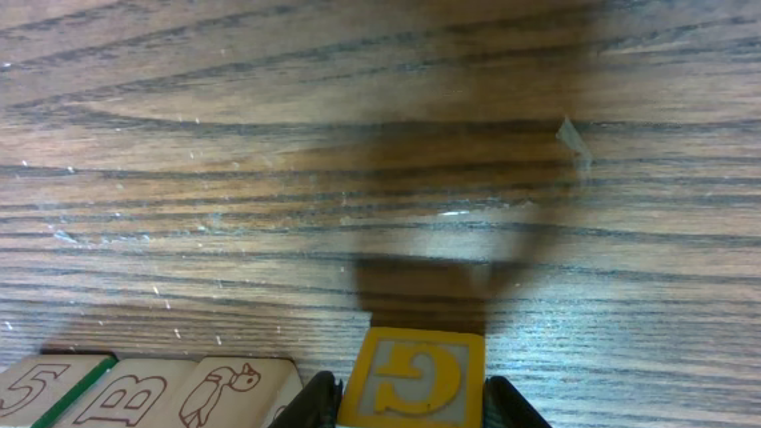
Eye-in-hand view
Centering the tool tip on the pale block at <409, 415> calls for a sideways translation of 0.2 cm left.
